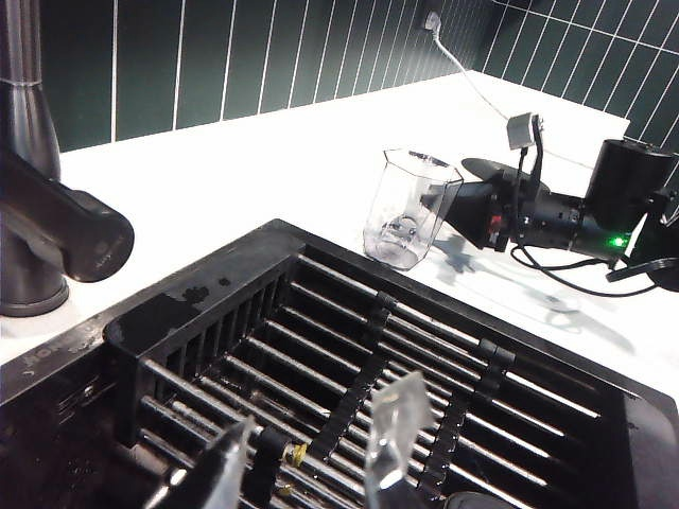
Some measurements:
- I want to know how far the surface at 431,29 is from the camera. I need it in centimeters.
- The camera is 106.7cm from the surface at 431,29.
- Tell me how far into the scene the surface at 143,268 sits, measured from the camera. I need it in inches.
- Approximately 14.9in.
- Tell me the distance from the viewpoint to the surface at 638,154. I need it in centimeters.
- Its depth is about 42.7cm.
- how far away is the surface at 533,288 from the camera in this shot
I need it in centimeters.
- Roughly 52.4cm from the viewpoint.
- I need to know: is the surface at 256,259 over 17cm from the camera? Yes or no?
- yes
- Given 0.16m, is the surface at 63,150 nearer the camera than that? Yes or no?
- no
